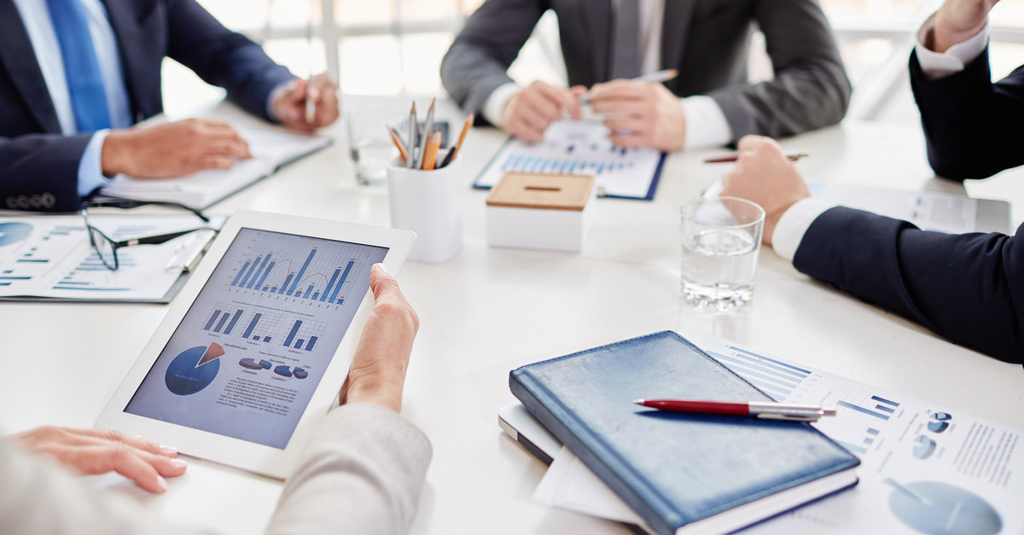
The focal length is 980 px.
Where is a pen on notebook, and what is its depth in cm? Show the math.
Position in the image: (741, 408)
Endpoints: (633, 402), (834, 414)
Size in the image = sqrt((834 - 633)^2 + (414 - 402)^2) = 201 px
Actual size ≈ 13.8 cm
Distance from the camera = focal length * actual size / size in the image = 980 * 13.8 / 201 = 67.3 cm
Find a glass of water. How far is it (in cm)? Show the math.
Position in the image: (720, 251)
Endpoints: (713, 310), (726, 197)
Size in the image = sqrt((726 - 713)^2 + (310 - 197)^2) = 114 px
Actual size ≈ 10.3 cm
Distance from the camera = focal length * actual size / size in the image = 980 * 10.3 / 114 = 88.5 cm
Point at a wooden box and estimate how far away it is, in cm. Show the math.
Position in the image: (541, 212)
Endpoints: (486, 217), (594, 206)
Size in the image = sqrt((594 - 486)^2 + (217 - 206)^2) = 109 px
Actual size ≈ 10.9 cm
Distance from the camera = focal length * actual size / size in the image = 980 * 10.9 / 109 = 98.0 cm
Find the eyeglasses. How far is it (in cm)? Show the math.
Position in the image: (113, 245)
Endpoints: (89, 234), (209, 218)
Size in the image = sqrt((209 - 89)^2 + (234 - 218)^2) = 121 px
Actual size ≈ 12.0 cm
Distance from the camera = focal length * actual size / size in the image = 980 * 12.0 / 121 = 97.2 cm
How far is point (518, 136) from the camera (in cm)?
128.0
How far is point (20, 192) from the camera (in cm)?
106.8
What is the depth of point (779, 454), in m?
0.644
